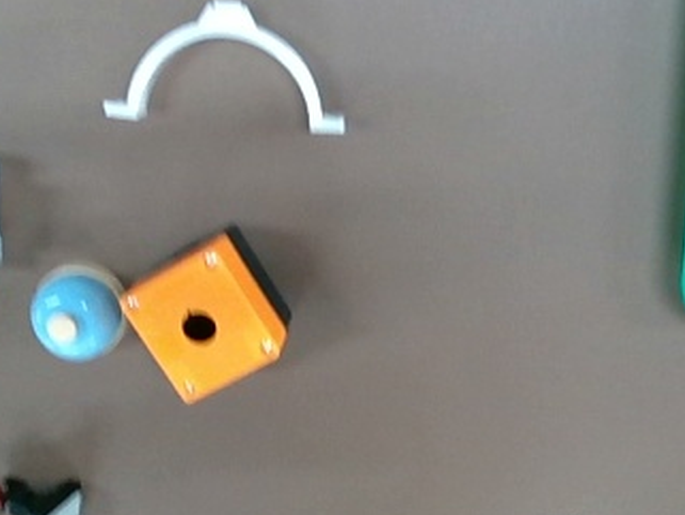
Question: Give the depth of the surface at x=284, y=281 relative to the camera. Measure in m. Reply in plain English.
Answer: Estimated at 0.562 m.

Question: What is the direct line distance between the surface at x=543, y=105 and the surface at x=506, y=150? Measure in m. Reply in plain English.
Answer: I get 0.035 m.

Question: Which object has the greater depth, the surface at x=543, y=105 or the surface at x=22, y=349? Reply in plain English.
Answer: The surface at x=22, y=349 is more distant.

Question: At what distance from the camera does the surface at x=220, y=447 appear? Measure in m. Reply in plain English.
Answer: 0.606 m.

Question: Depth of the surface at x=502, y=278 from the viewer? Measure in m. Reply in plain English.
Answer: It's 0.549 m away.

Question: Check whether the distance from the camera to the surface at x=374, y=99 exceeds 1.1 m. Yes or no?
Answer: no

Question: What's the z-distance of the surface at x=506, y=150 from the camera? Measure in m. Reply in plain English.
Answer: Maybe 0.523 m.

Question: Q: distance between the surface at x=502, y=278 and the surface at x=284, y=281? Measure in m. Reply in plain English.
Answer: It comes to 0.146 m.

